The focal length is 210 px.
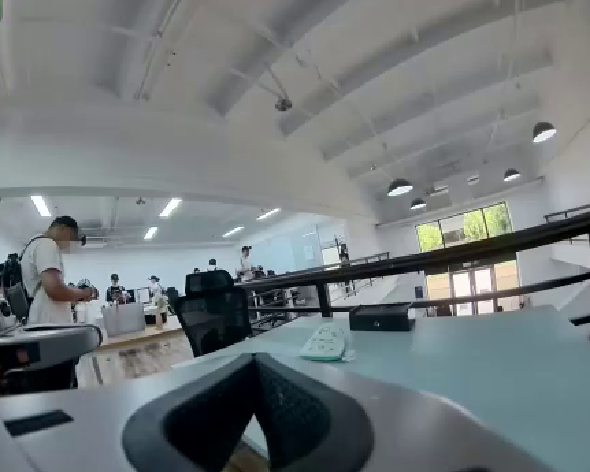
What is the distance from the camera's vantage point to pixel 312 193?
15.163 feet

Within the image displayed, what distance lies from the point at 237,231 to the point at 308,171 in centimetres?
249.9

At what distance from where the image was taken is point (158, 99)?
225.7 centimetres

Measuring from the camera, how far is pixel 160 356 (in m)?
2.649

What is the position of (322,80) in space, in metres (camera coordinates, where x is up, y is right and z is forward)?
(2.146, 0.453, 2.569)

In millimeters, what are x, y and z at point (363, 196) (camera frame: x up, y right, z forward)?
(1282, 2224, 6728)

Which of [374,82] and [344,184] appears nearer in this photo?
[374,82]

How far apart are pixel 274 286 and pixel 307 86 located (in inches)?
132.72

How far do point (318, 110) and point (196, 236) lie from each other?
4.309m

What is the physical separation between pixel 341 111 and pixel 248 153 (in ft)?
6.876

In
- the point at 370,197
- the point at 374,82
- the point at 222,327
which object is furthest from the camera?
the point at 370,197

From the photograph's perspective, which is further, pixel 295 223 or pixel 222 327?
pixel 295 223

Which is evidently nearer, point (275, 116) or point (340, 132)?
point (275, 116)

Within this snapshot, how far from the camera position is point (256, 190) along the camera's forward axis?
3.353 meters

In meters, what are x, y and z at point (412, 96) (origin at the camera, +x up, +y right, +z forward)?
(2.758, 2.432, 3.622)

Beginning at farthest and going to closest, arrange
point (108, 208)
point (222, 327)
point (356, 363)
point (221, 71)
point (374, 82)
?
point (108, 208), point (374, 82), point (221, 71), point (222, 327), point (356, 363)

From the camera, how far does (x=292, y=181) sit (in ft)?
13.677

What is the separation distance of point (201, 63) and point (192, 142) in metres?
1.095

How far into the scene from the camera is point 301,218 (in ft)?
18.282

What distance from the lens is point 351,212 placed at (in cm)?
579.1

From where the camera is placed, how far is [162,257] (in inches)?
195.50

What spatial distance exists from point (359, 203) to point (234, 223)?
12.376 feet

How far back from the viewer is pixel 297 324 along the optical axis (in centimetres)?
107.9
